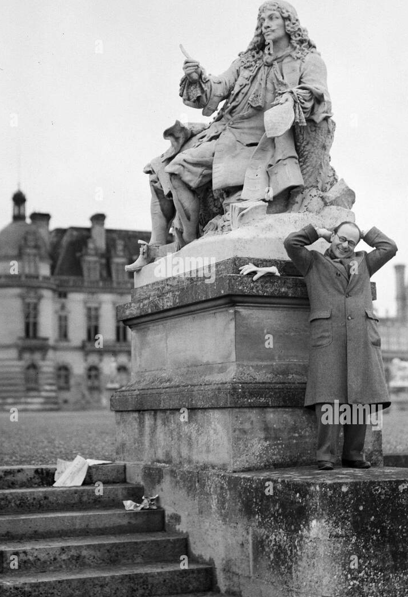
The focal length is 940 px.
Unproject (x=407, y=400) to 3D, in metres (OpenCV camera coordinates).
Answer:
(10.54, 5.31, 48.94)

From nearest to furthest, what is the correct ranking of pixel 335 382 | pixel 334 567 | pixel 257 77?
pixel 334 567 < pixel 335 382 < pixel 257 77

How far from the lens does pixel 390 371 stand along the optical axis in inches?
2601

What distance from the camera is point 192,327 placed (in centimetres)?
714

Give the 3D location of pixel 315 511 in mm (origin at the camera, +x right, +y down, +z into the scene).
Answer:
(627, 1203, 5308)

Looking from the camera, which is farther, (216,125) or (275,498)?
(216,125)

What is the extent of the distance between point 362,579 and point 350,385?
1.33 metres

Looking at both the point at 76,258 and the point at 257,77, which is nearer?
the point at 257,77

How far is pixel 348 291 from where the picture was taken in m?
6.33

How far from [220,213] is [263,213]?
0.77m

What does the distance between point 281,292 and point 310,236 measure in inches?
18.9

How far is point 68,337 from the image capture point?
75.3 meters

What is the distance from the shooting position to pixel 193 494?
6.56 m

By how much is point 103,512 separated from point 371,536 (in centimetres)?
231

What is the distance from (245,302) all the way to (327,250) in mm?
687

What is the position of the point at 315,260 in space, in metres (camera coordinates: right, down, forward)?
(0.76, -0.26, 6.40)

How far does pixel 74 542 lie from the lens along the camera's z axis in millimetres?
6353

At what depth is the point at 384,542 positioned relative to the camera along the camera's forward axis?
532 centimetres

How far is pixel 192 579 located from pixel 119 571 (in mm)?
485

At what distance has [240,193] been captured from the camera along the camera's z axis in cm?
751

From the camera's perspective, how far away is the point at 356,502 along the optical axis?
5309 millimetres

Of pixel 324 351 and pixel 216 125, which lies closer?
pixel 324 351

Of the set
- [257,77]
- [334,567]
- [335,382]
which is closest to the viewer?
[334,567]
